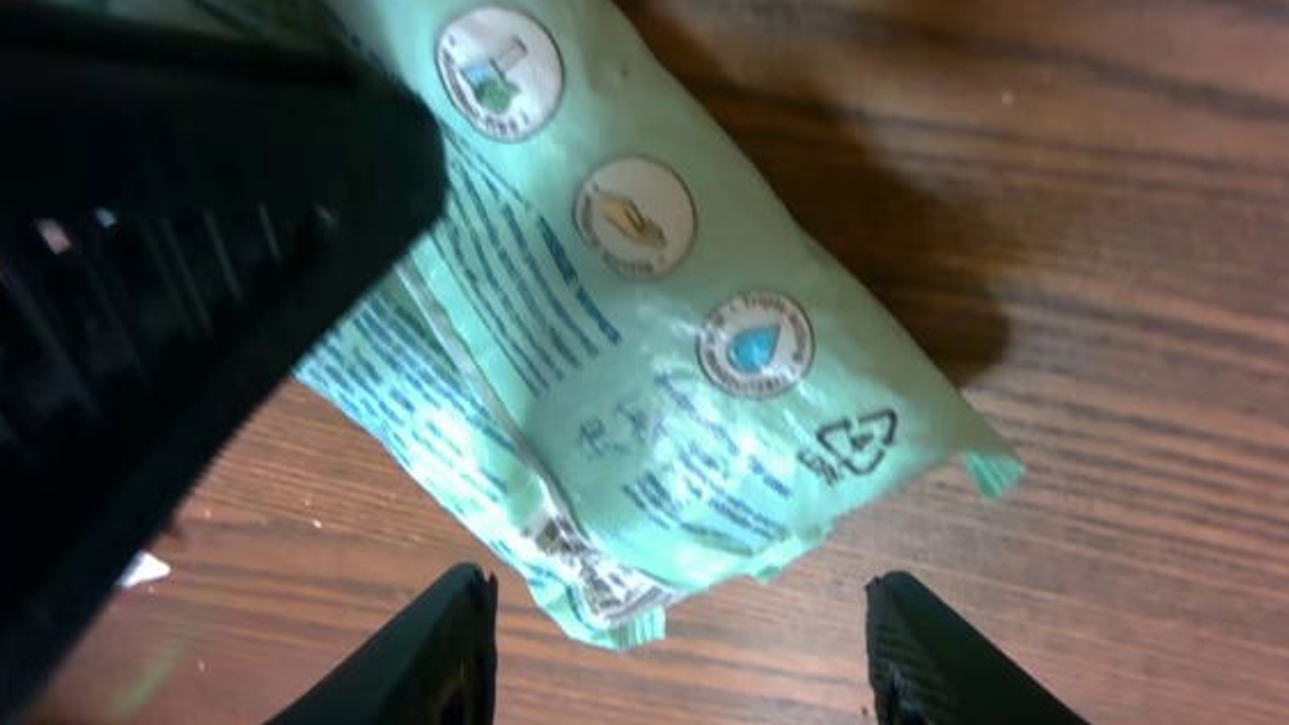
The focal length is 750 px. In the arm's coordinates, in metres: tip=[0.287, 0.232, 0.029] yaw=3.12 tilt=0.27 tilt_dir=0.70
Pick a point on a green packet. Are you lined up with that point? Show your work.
Green packet: pixel (620, 363)
Going straight down, the gripper lands at: (706, 582)
Offset right in the image ~ -0.011 m
Offset up in the image ~ 0.033 m
Image right, in the arm's axes = (cos(yaw), sin(yaw)) = (cos(3.12), sin(3.12)) = (-1.000, 0.022)
Image up, in the arm's axes = (-sin(yaw), cos(yaw)) = (-0.022, -1.000)
Move = offset right * image right + offset up * image up = -0.011 * (-1.000, 0.022) + 0.033 * (-0.022, -1.000) = (0.010, -0.033) m
Goal = tip + move = (0.287, 0.232) + (0.010, -0.033) = (0.297, 0.199) m
Distance to move = sqrt(0.010**2 + (-0.033)**2) = 0.034 m
Lined up (within 0.02 m)? 0.034 >= 0.02, so no
